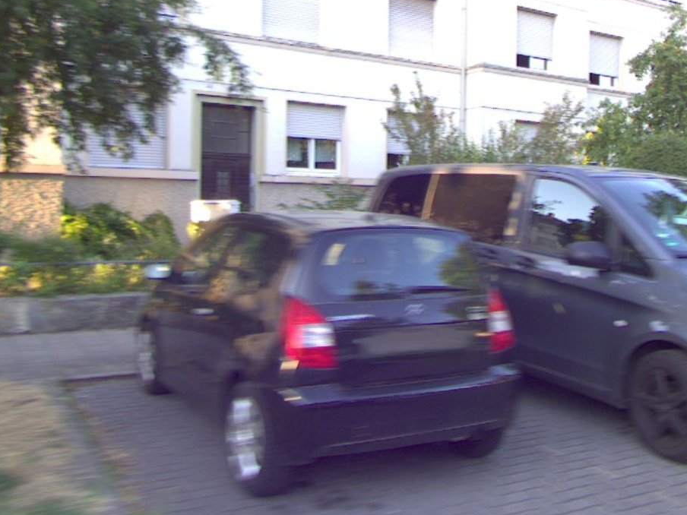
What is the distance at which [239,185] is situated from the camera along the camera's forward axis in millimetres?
17419

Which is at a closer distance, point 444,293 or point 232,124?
point 444,293

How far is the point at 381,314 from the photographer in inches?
156

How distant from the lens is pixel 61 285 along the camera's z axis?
8860 millimetres

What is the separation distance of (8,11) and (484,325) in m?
7.91

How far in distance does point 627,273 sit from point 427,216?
1.52 m

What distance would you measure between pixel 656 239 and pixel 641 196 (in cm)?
193

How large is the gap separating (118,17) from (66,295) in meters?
3.30

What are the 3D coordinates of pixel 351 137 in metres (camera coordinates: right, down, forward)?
(0.22, -2.86, 18.42)

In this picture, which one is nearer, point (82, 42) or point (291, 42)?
point (82, 42)

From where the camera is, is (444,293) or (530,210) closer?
(444,293)

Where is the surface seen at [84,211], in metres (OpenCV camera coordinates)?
(-5.00, -0.87, 14.79)

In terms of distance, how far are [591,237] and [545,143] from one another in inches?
370

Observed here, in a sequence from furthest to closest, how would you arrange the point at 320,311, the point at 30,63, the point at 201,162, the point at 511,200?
the point at 201,162, the point at 30,63, the point at 511,200, the point at 320,311

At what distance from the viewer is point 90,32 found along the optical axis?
10362 mm

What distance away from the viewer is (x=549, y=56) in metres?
20.9

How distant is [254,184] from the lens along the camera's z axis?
1724cm

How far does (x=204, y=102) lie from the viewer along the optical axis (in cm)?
1681

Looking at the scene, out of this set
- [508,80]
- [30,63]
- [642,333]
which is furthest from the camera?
[508,80]

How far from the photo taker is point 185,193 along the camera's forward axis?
1634cm

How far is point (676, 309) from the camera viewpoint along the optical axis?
15.0ft

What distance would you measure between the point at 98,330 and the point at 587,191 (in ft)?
17.8

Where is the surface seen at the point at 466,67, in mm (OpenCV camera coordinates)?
(3343, -4924, 19770)
